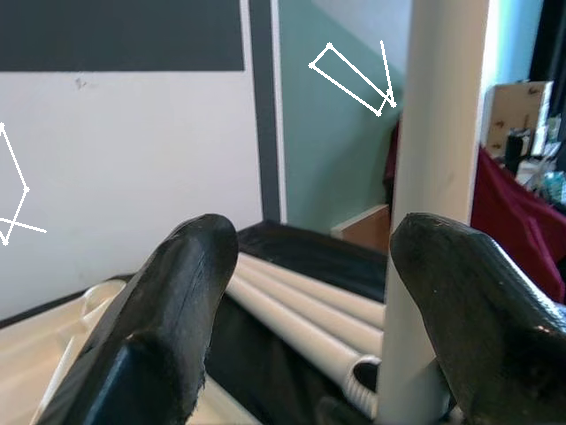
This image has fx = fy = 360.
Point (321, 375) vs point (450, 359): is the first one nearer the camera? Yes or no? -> No.
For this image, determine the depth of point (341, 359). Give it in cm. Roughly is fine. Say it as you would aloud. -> Thirty-six centimetres.
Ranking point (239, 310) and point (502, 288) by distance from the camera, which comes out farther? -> Point (239, 310).
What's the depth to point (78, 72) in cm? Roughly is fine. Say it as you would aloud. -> Fifty-six centimetres.
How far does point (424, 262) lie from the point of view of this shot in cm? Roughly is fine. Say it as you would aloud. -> Nine centimetres.
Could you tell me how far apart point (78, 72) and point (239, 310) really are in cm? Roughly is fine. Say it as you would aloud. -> Forty-six centimetres.
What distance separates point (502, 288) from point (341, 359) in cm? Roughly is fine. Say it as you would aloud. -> Thirty-three centimetres.
